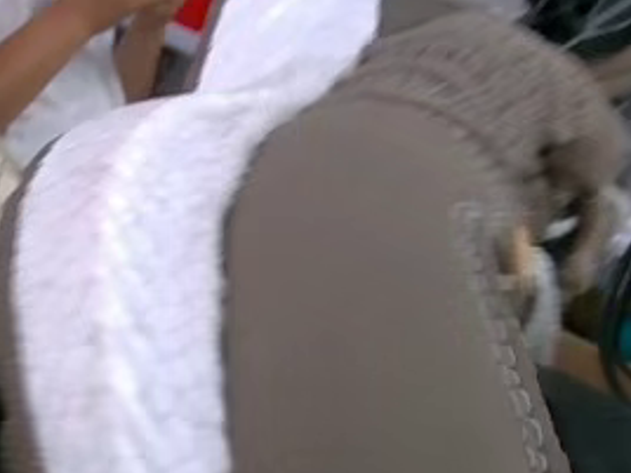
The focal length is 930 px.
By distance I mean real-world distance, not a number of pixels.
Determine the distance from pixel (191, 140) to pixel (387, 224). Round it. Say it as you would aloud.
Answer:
Two centimetres
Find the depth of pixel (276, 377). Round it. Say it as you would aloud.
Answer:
Seven centimetres
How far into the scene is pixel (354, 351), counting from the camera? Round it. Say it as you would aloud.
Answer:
Seven centimetres
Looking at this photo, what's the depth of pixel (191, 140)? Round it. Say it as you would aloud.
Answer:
Nine centimetres
